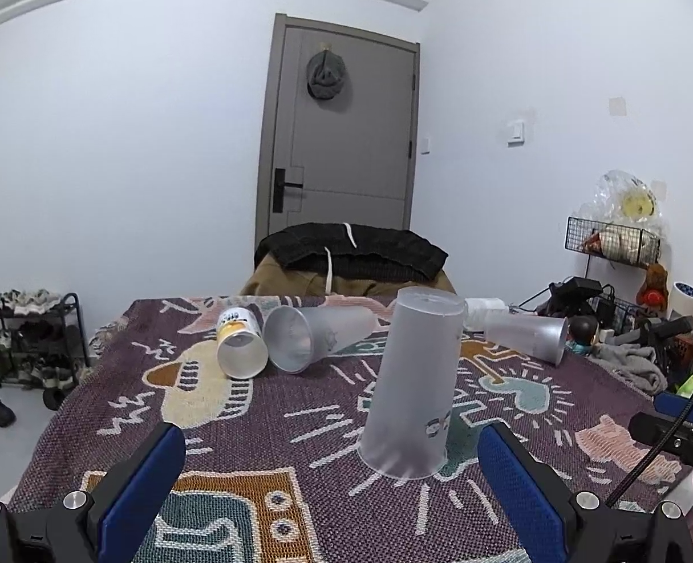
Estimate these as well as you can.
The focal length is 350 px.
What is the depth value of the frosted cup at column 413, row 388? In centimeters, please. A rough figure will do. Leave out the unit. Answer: 26
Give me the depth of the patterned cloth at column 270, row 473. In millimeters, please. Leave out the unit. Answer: 254
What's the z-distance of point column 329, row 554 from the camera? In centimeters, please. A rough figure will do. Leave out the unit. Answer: 18
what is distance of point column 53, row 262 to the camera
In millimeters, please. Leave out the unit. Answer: 1438
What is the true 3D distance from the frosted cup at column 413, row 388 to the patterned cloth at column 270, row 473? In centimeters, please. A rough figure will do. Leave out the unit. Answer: 14
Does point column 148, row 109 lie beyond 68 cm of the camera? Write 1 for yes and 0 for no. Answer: 1
